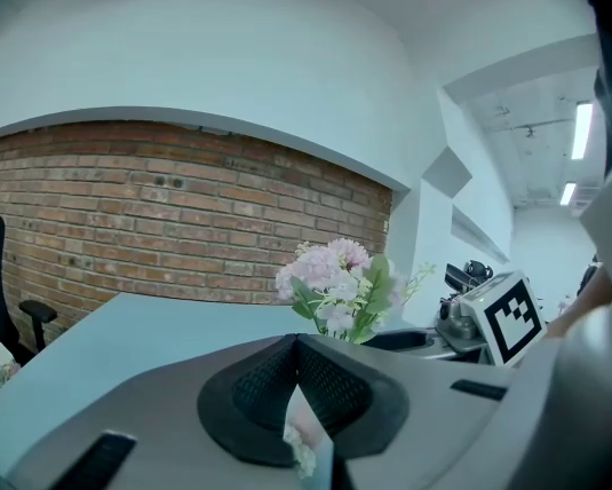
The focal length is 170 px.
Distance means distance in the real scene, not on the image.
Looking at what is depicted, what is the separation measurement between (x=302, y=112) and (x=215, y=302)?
0.815 m

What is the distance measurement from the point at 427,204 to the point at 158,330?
1241 millimetres

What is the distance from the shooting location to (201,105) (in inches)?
16.69

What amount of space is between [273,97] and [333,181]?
0.441 metres

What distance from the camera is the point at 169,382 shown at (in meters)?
0.043

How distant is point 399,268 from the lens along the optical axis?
0.868m

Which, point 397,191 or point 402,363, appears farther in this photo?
point 397,191

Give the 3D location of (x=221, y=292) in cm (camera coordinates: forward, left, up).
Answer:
(62.3, 33.4, -18.9)

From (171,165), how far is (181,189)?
0.106m

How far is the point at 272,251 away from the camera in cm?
70.3

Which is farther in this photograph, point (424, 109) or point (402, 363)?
point (424, 109)

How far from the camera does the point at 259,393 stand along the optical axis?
2.55 inches

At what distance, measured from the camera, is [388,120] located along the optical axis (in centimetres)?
75.6

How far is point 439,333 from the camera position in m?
0.154

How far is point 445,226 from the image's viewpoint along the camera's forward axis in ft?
3.019

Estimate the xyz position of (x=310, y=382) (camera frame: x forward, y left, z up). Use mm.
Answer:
(85, -4, -81)

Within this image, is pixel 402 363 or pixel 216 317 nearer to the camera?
pixel 402 363

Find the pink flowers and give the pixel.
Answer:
(335, 287)
